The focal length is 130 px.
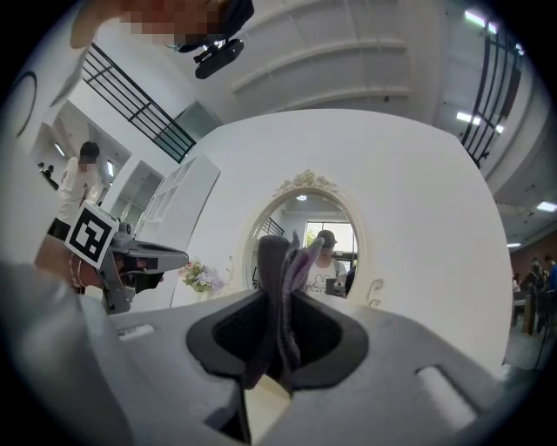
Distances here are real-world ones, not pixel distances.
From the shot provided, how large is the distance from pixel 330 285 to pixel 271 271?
401 millimetres

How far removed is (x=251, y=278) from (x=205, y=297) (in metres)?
0.29

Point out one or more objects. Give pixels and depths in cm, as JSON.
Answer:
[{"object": "cloth", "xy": [284, 293], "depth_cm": 9.9}]

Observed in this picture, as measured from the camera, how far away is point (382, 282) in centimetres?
31.7

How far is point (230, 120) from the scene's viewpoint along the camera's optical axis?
343.8 cm

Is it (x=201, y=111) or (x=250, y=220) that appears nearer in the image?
(x=250, y=220)

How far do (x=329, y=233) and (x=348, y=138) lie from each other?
1.931 feet

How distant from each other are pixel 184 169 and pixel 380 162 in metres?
1.51

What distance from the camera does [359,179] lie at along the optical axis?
1.636 feet

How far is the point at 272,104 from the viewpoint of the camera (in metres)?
3.37

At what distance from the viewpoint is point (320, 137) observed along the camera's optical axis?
0.74 metres

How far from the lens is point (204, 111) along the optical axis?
303.2cm

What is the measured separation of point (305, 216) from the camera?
1.940 feet

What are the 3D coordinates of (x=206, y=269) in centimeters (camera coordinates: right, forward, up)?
(-37.8, 61.1, -23.9)

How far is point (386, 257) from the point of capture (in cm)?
34.2

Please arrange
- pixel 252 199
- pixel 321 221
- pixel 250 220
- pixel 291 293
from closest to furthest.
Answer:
pixel 291 293
pixel 321 221
pixel 250 220
pixel 252 199

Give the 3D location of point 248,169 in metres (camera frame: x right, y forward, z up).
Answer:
(-0.232, 0.924, 0.404)

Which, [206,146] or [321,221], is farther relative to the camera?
[206,146]
